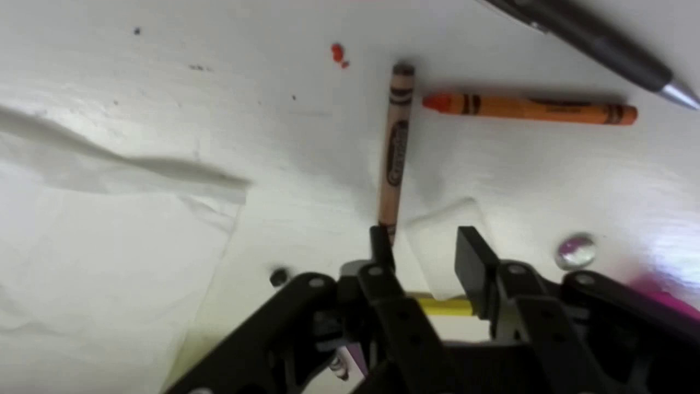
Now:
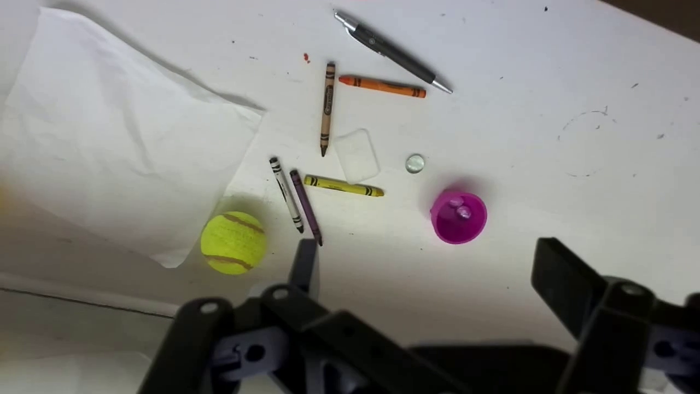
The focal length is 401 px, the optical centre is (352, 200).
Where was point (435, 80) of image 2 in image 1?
[672, 83]
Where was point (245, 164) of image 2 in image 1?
[220, 288]
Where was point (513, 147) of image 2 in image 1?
out of view
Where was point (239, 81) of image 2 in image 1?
[174, 128]
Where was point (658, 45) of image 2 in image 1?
out of view
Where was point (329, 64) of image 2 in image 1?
[399, 69]
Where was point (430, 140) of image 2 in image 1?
[618, 208]
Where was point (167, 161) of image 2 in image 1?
[54, 300]
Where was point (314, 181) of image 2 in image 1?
hidden
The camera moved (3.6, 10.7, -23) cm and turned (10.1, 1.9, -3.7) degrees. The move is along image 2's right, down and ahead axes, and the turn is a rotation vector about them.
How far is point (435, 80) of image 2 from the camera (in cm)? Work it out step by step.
Match in image 1: (672, 83)
Lens distortion: small
Without the rotation = (672, 83) rotated by (-10.1, -1.9, 3.7) degrees = (646, 178)
Parallax in x = 646 - 435 = 211 px
Pixels from centre = 646 - 352 = 294 px
Depth = (focal length × move right - pixels from centre × move ahead) / parallax = (401 × 3.6 - 294 × (-23)) / 211 = (1443.6 - (-6762)) / 211 = 8205.6 / 211 = 38.9 cm
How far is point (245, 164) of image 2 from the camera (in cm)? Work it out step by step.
Match in image 1: (220, 288)
Lens distortion: small
Without the rotation = (220, 288) rotated by (-10.1, -1.9, 3.7) degrees = (189, 357)
Parallax in y = 357 - 164 = 193 px
Pixels from centre = 357 - 200 = 157 px
Depth = (focal length × move down - pixels from centre × move ahead) / parallax = (401 × 10.7 - 157 × (-23)) / 193 = (4290.7 - (-3611)) / 193 = 7901.7 / 193 = 40.9 cm
